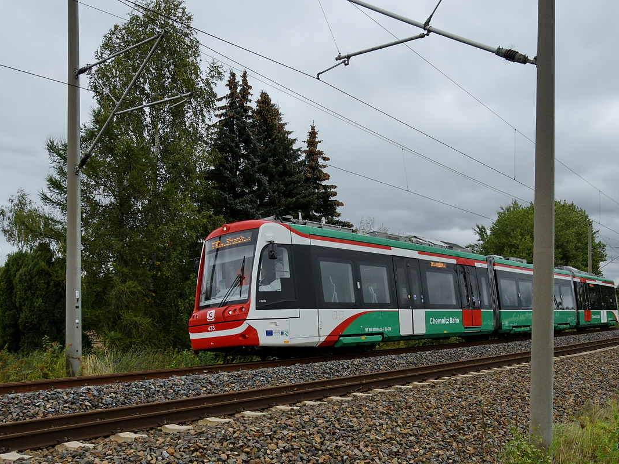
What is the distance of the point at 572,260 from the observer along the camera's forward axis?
54657 millimetres

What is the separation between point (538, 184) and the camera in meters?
6.43

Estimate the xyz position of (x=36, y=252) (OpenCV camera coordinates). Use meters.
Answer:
(-8.59, 0.65, 17.65)

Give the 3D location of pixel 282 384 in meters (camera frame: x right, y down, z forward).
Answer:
(-0.44, 2.44, 9.02)

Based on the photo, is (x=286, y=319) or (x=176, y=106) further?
(x=176, y=106)

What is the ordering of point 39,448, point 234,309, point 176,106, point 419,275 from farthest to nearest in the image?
point 176,106 → point 419,275 → point 234,309 → point 39,448

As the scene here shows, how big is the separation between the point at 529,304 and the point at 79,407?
63.9 feet

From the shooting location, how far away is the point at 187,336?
834 inches

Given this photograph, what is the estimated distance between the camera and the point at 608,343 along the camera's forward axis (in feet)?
65.7

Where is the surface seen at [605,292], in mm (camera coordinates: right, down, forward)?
(17037, 3454, 32796)

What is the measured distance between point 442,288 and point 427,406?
9.57 metres

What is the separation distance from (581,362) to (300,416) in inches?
379

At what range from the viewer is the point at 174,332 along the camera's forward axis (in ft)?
68.4

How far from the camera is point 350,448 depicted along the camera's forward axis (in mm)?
5719

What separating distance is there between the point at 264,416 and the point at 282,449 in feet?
4.52

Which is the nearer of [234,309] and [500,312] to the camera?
[234,309]

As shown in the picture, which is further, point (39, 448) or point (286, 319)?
point (286, 319)

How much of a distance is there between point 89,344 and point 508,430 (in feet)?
47.4

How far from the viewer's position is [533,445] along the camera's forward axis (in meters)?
6.24

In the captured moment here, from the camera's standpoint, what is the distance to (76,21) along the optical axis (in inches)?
479

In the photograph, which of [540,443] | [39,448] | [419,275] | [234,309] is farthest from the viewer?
[419,275]

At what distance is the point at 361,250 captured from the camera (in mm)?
13930

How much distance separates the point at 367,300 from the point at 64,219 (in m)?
12.3
